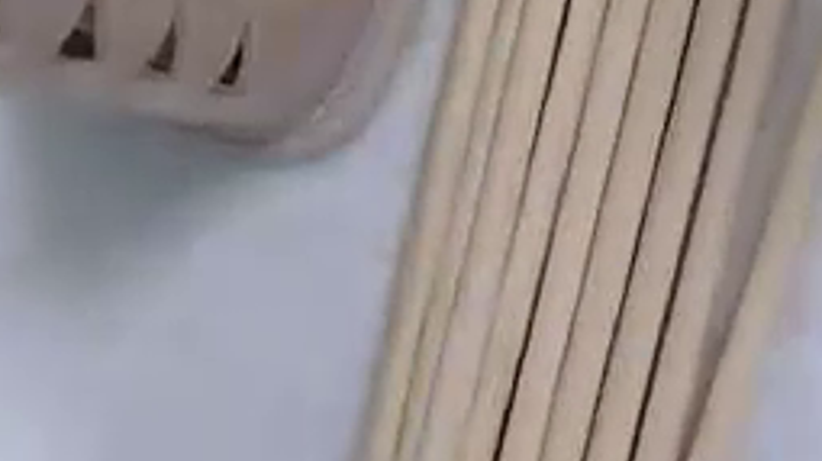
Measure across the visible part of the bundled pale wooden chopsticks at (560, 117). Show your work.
True size ≈ 4.4 cm
Edges: (444, 90), (761, 165)
Size in pixels = √((761 - 444)² + (165 - 90)²) = 326 px
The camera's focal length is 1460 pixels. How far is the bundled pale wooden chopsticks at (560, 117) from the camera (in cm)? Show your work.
Distance = focal length · true size / size in pixels = 1460 · 4.4 / 326 = 19.7 cm
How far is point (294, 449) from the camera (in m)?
0.209
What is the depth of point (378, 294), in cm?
20.5
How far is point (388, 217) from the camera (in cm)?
20.4
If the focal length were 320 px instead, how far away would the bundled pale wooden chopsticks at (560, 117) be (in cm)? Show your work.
Distance = focal length · true size / size in pixels = 320 · 4.4 / 326 = 4.3 cm
